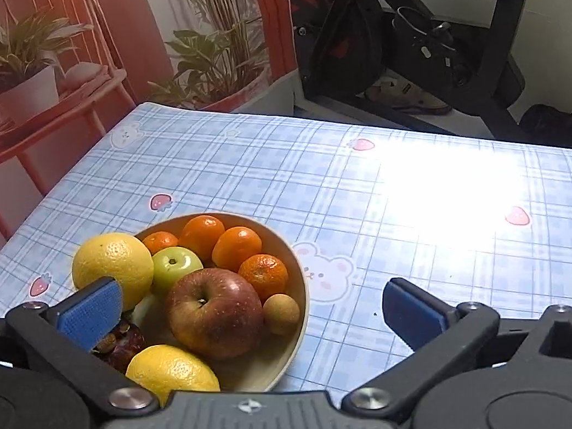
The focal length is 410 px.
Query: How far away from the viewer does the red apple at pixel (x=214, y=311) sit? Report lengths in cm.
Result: 24.2 cm.
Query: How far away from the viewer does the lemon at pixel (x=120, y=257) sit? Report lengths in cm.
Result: 26.3 cm.
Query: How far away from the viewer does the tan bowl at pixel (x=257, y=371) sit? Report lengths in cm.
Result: 25.2 cm.
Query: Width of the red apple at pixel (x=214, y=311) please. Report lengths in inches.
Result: 2.4 in.
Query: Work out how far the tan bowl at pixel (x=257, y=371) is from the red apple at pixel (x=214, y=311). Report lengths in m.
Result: 0.054 m.
